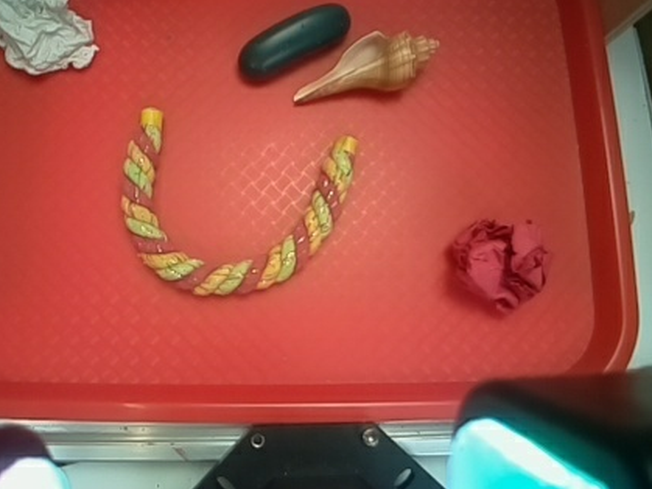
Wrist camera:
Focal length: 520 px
- What is the distance between the camera and the red paper at (x=497, y=263)? [inches] Say it as you would aloud.
- Eleven inches.
- Please tell me the depth of the spot at pixel (x=182, y=467) as seen from the camera. [inches] Say it as you would aloud.
- Twelve inches.
- Need depth of the spot at pixel (x=178, y=186) from the camera. [inches] Say it as you would aloud.
- Twelve inches.
